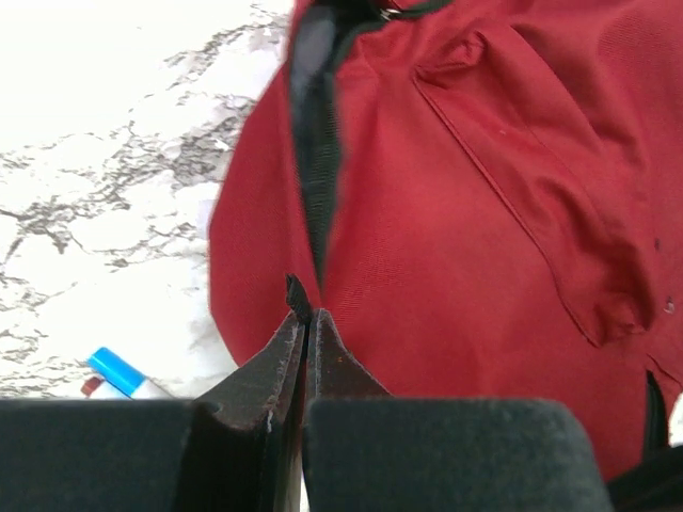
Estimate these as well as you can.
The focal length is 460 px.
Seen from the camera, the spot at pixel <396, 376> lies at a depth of 0.25 m.
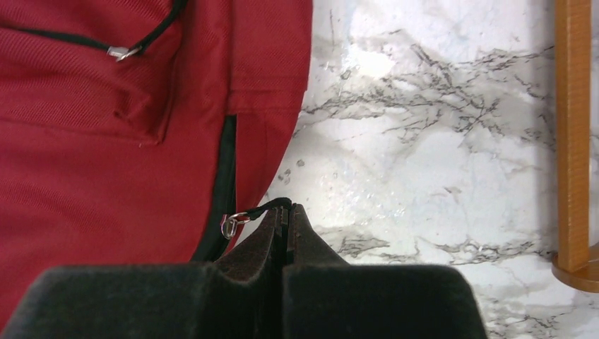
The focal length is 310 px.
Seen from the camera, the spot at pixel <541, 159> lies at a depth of 0.24 m.
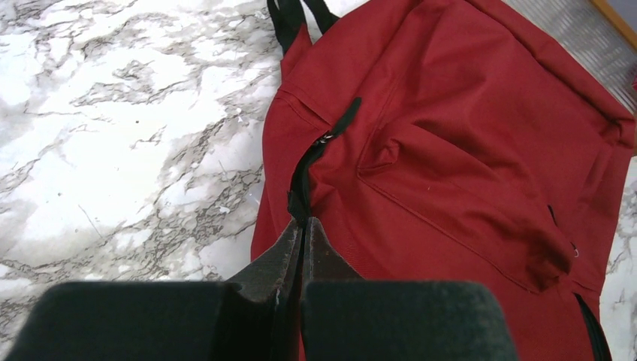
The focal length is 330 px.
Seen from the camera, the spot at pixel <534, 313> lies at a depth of 0.28 m.
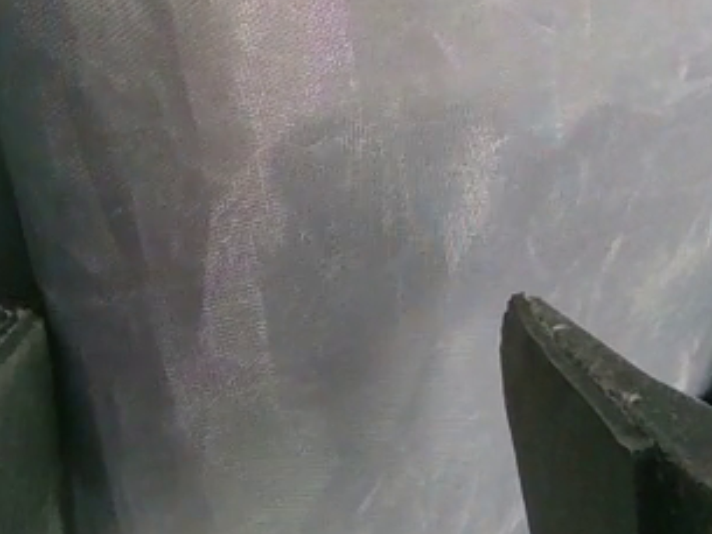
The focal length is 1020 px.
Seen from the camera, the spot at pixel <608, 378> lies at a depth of 0.11 m.
